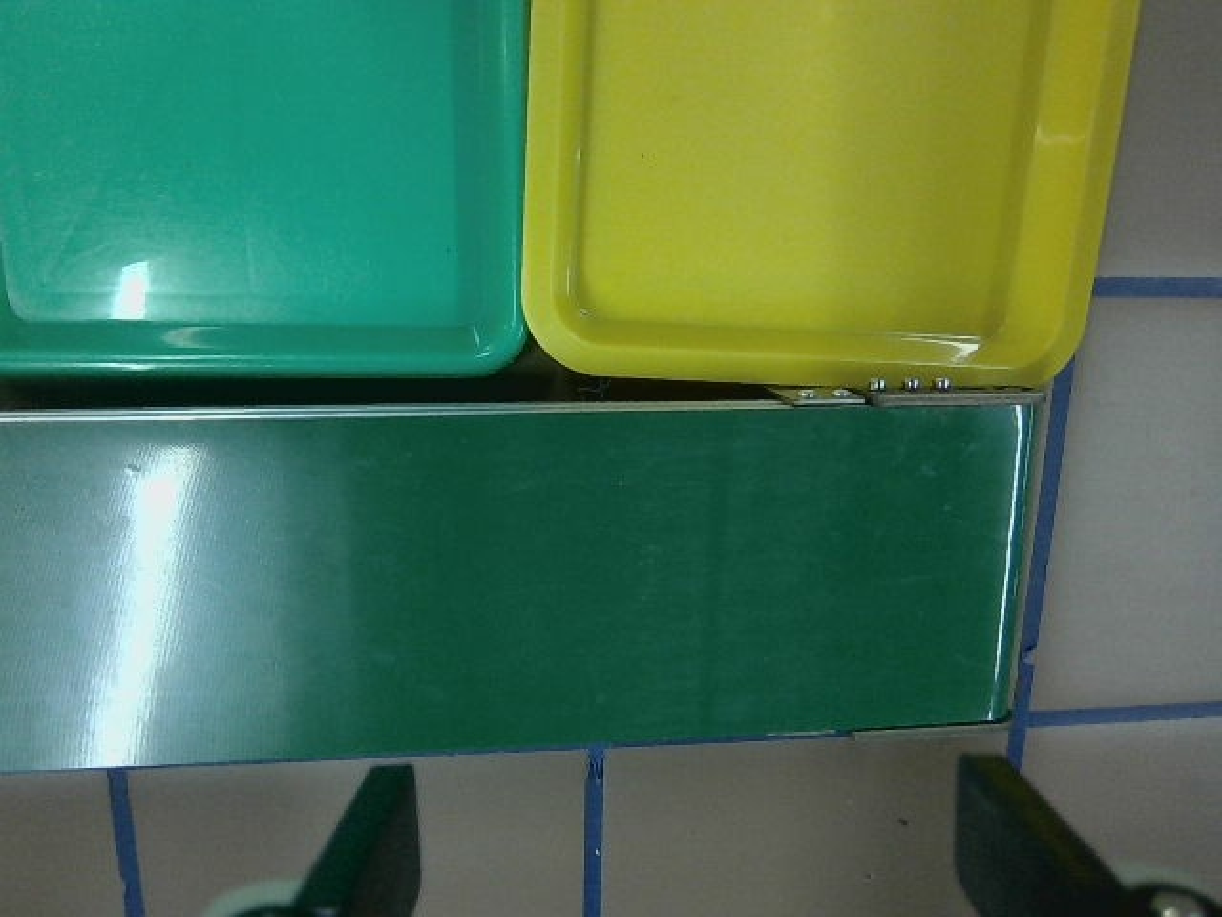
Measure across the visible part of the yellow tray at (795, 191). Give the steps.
Actual span ≈ 26.2 cm
Opposite edges: (527, 192), (1106, 192)
Span in the image = 1106 − 527 = 579 px
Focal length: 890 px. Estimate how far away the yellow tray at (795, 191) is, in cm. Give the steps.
Depth = focal length × actual span / span in the image = 890 × 26.2 / 579 = 40.3 cm
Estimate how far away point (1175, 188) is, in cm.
43.7
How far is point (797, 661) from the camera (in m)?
0.396
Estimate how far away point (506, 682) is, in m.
0.383
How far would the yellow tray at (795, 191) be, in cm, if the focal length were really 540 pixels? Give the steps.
Depth = focal length × actual span / span in the image = 540 × 26.2 / 579 = 24.4 cm
